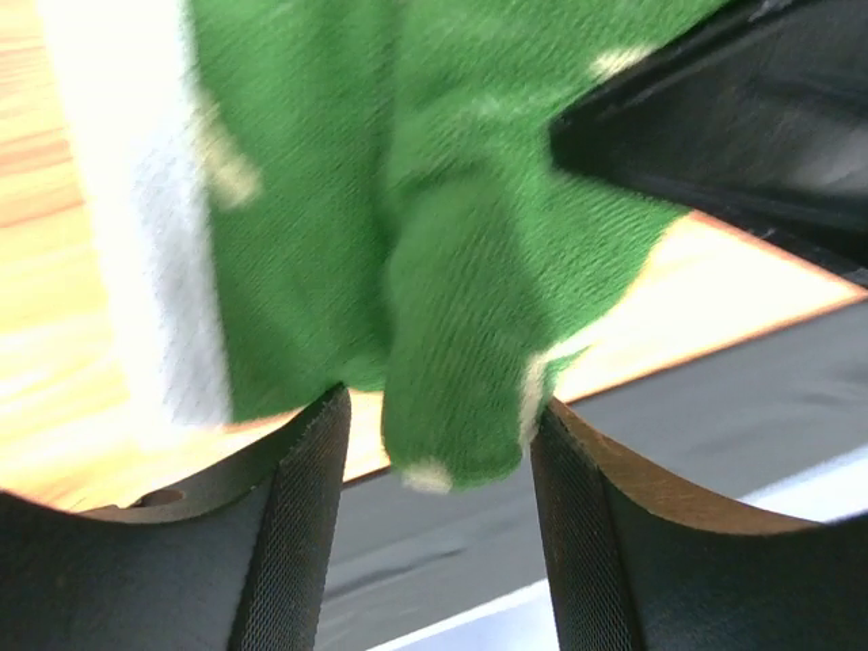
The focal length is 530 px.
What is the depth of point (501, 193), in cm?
9.5
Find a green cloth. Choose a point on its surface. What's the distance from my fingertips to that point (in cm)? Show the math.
Where the fingertips would meet: at (439, 402), depth ~ 14.9 cm
Green cloth: at (408, 251), depth ~ 10.4 cm
Ahead = object depth - fingertip depth = 10.4 - 14.9 = -4.5 cm
Right of the fingertips ~ -0.6 cm
Down from the fingertips ~ -3.6 cm
Straight-line distance = sqrt(ahead**2 + right**2 + down**2) = sqrt((-4.5)**2 + (-0.6)**2 + (-3.6)**2) = 5.8 cm
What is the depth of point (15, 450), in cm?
14.4
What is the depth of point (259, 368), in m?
0.126
